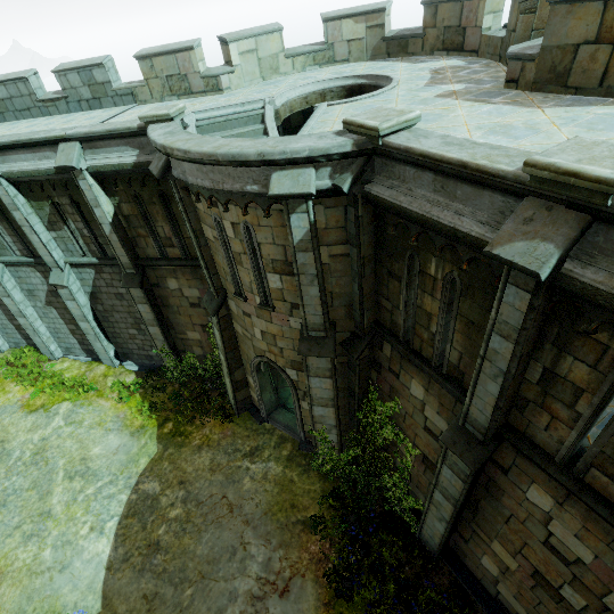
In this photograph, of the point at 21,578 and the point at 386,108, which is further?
the point at 21,578

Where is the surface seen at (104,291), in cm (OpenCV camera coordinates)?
(-857, -65, 1508)

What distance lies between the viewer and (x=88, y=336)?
53.7ft

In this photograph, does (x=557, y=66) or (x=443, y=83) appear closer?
(x=557, y=66)

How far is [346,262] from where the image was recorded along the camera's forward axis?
838 cm

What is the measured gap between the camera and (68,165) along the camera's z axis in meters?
10.7

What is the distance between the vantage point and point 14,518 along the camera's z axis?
1196 centimetres

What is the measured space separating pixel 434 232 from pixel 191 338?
39.6 ft

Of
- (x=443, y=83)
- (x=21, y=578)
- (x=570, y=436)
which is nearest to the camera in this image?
(x=570, y=436)

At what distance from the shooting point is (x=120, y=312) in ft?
51.3

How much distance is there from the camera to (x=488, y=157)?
194 inches

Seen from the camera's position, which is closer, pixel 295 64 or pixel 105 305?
pixel 295 64

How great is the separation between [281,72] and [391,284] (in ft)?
33.2

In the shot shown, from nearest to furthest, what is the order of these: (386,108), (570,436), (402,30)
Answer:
(570,436), (386,108), (402,30)

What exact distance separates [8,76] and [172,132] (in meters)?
10.9

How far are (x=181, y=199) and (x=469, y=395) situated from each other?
26.4 feet

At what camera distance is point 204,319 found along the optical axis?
48.3 feet

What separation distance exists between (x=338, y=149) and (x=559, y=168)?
3472 millimetres

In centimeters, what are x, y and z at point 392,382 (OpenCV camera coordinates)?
(226, 202, 974)

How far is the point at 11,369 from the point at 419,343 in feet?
64.7

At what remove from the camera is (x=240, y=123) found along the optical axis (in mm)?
10605

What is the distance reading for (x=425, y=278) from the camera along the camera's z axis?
7.09 metres

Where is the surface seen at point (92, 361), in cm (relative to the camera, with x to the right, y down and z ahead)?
(-1087, 279, 1798)
